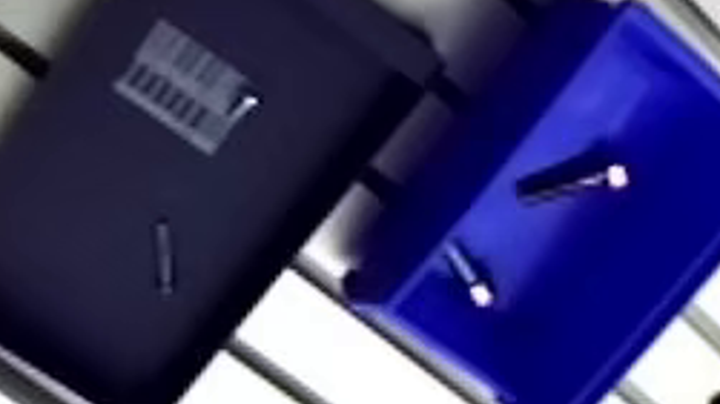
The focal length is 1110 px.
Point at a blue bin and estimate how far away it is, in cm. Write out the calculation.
Location: (592, 262)
Edges: (460, 124), (685, 302)
Size in the image = √((685 − 460)² + (302 − 124)²) = 287 px
Real size ≈ 11.8 cm
Depth = focal length × real size ÷ size in the image = 1110 × 11.8 ÷ 287 = 45.6 cm
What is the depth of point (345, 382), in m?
0.513
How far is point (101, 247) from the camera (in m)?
0.476
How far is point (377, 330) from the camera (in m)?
0.507
